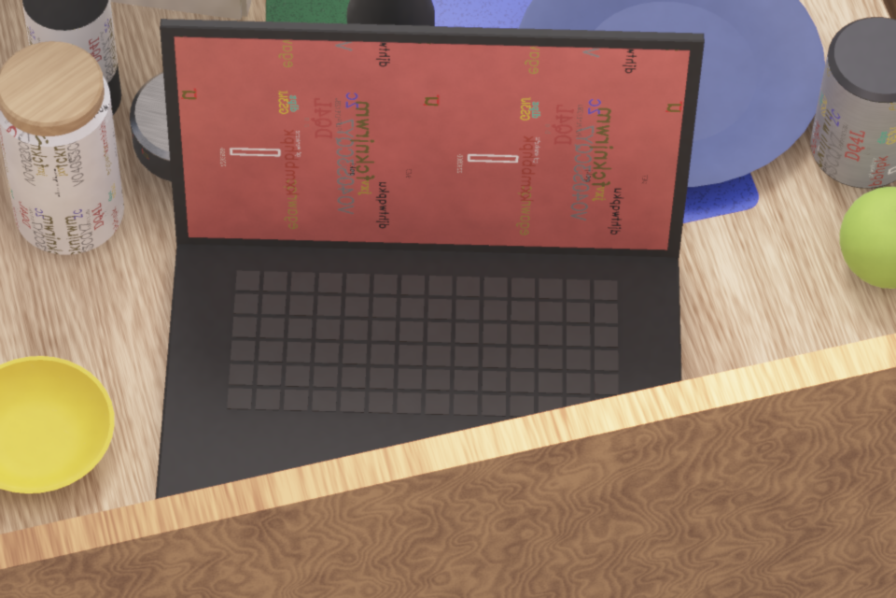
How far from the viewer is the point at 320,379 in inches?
80.99

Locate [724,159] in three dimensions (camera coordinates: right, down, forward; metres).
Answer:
(0.196, -0.099, 2.162)

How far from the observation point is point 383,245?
211.3 centimetres

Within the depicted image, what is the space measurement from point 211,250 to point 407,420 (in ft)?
0.631

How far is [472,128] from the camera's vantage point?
2020 millimetres

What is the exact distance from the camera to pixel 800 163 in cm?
217.8

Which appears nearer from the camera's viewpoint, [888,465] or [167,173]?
[888,465]

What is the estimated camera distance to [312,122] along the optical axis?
6.623ft

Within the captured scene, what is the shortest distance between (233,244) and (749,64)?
1.330 ft

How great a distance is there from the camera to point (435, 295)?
2.096 m

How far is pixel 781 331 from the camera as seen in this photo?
210.0cm

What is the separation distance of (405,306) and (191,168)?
175mm

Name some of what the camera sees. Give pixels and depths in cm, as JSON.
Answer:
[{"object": "laptop", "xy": [413, 233], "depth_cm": 210.2}, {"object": "jar", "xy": [60, 148], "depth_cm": 201.3}]

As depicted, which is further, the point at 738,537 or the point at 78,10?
the point at 78,10

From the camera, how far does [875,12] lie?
2.254m

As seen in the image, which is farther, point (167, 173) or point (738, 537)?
point (167, 173)

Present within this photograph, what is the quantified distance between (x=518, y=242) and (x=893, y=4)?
1044mm

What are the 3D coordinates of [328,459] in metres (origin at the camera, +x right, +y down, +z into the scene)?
(-0.080, 0.106, 2.025)
